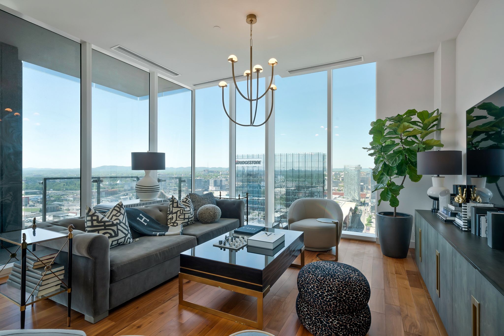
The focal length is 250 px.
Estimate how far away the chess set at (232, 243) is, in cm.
249.8
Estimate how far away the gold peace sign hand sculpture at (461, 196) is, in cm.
233.2
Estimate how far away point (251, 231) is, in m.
2.908
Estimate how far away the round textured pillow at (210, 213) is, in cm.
369.3
